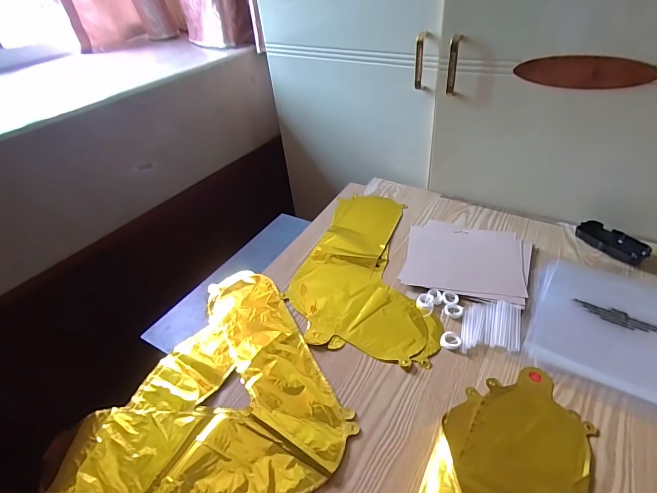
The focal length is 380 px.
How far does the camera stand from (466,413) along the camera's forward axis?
47.2 centimetres

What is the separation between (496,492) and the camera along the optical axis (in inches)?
15.98

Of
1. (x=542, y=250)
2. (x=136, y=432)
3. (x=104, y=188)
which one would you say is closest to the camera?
(x=136, y=432)

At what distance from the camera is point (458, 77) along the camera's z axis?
70.3cm

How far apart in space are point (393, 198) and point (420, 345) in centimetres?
40.2

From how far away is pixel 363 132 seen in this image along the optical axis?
1.045 m

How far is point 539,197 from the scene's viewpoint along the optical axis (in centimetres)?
78.3

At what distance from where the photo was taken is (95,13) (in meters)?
1.382

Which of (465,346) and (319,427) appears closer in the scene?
(319,427)

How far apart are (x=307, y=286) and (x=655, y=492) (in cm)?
50.3

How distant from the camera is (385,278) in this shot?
26.63 inches

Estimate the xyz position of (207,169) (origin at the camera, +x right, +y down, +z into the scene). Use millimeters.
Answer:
(-371, -236, 1158)

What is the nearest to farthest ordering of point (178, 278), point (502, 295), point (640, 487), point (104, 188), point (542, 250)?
point (640, 487)
point (502, 295)
point (542, 250)
point (104, 188)
point (178, 278)

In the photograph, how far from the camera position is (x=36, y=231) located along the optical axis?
807 millimetres

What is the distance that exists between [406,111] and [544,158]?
0.354 meters

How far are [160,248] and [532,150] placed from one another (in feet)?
3.267

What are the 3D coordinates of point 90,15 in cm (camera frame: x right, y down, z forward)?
(-86.3, -83.8, 137.3)

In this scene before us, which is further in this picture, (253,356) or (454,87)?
(454,87)

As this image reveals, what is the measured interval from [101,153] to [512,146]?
0.896m

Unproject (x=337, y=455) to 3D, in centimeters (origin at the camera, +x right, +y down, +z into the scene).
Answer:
(1.0, 24.8, 44.7)

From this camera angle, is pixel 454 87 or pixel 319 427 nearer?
pixel 319 427

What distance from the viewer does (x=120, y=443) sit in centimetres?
48.0

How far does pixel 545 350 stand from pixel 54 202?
98.0 centimetres
